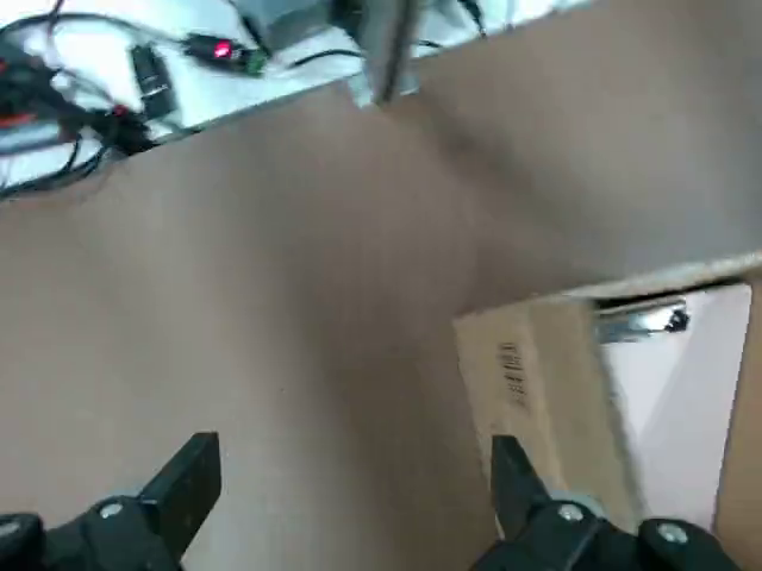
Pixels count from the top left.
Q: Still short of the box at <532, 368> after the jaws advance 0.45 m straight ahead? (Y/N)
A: N
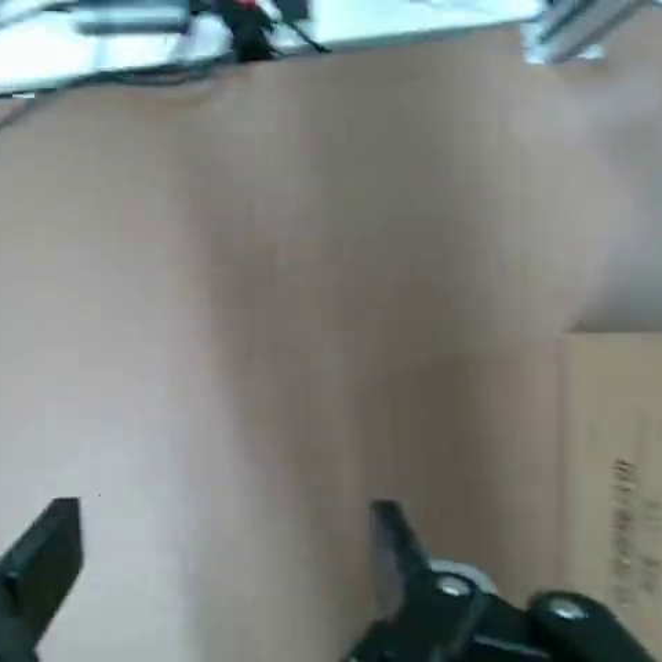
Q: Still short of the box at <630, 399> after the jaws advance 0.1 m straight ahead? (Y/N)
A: Y
